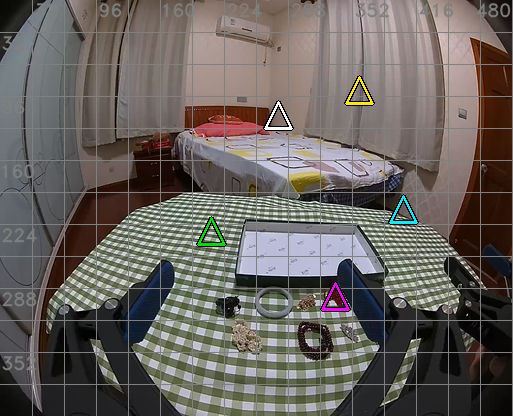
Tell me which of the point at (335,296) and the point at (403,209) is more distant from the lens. The point at (403,209)
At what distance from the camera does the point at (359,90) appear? 61.6 inches
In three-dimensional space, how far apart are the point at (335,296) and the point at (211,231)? 14.1 inches
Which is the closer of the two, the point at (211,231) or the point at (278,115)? The point at (211,231)
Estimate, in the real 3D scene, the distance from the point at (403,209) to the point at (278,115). 86.9 inches
